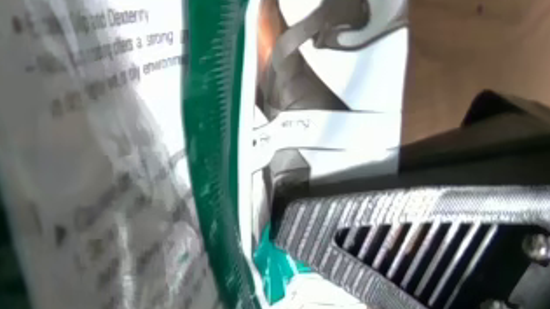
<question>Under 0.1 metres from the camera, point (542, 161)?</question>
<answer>no</answer>
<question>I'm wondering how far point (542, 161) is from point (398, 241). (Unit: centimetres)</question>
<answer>3.9</answer>
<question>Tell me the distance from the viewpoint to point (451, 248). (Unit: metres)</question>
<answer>0.137</answer>
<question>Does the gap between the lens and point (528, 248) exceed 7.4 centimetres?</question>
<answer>yes</answer>
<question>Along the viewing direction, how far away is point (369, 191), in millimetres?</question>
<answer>130</answer>
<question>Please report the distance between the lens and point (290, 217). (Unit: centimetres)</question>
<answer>12.9</answer>
